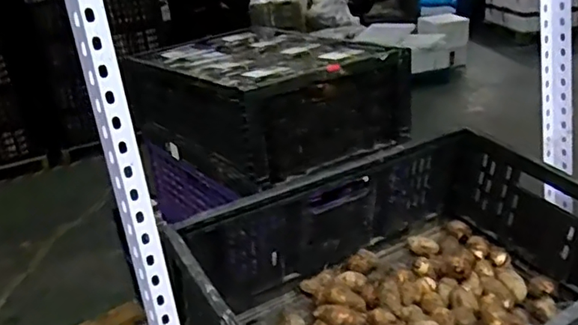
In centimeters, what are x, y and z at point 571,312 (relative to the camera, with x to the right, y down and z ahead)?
(31.0, 16.5, 59.9)

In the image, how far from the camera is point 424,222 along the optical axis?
1.05 m

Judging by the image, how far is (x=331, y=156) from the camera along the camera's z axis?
1.05 m

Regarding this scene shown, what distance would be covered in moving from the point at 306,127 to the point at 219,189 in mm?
230

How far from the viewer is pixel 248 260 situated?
2.701 feet

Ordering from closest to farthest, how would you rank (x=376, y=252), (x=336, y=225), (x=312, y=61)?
(x=336, y=225), (x=376, y=252), (x=312, y=61)

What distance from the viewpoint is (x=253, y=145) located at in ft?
3.14

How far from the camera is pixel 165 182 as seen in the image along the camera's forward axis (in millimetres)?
1438

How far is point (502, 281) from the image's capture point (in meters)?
0.90

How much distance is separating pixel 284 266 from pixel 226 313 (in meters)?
0.28

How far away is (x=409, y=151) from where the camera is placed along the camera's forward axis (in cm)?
92.1

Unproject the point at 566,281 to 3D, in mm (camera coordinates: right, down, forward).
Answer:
(446, 192, 879)

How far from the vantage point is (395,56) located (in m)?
1.07

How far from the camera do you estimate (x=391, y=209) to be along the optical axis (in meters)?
0.97

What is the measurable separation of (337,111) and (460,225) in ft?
1.05

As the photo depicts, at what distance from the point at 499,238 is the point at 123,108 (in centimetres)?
73.4

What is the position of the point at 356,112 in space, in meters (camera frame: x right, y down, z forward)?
(0.130, -0.096, 1.050)

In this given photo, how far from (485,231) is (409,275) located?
0.19 m

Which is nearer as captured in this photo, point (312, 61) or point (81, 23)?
point (81, 23)

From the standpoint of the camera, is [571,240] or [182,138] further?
[182,138]

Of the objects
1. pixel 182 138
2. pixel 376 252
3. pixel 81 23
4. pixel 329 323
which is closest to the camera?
pixel 81 23

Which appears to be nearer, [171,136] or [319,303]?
[319,303]

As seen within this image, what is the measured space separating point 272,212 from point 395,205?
0.881 feet
